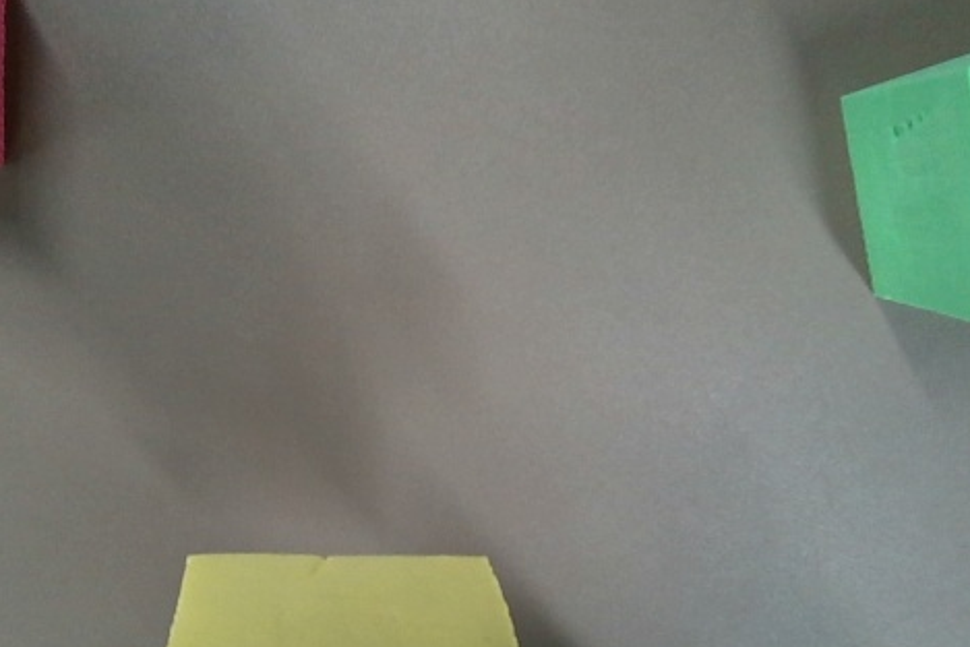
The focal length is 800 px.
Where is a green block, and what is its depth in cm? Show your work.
Pixel: (952, 141)
Opposite edges: (948, 63), (948, 313)
Size in pixels = 313 - 63 = 250 px
Real size: about 6.1 cm
Depth = focal length * real size / size in pixels = 800 * 6.1 / 250 = 19.5 cm
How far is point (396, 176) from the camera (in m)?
0.246
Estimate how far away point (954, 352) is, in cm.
24.5
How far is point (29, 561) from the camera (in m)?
0.299
